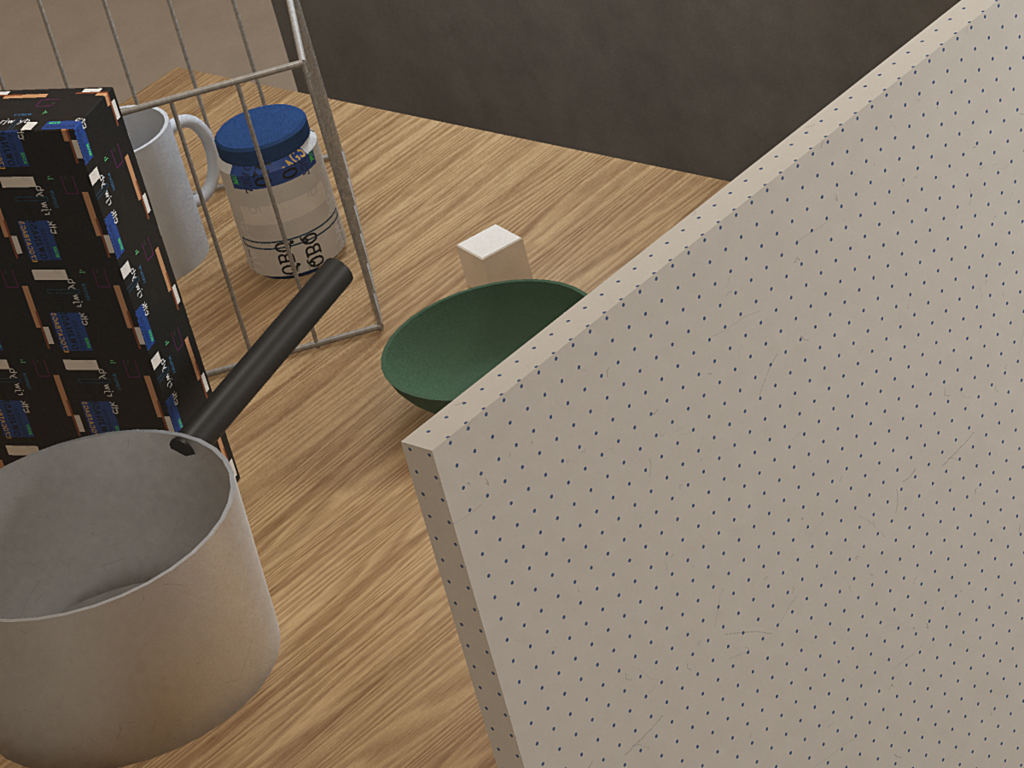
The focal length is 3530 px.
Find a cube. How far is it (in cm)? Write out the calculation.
Position in the image: (493, 257)
Endpoints: (461, 265), (524, 248)
Apparent size = sqrt((524 - 461)**2 + (265 - 248)**2) = 65 px
Physical size ~ 4.7 cm
Depth = focal length * physical size / apparent size = 3530 * 4.7 / 65 = 255.2 cm
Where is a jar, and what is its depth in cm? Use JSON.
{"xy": [289, 188], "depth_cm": 253.6}
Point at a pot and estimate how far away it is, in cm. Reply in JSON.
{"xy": [115, 540], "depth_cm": 224.8}
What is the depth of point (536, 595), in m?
1.669
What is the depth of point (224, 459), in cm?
215.0
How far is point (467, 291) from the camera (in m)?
2.415
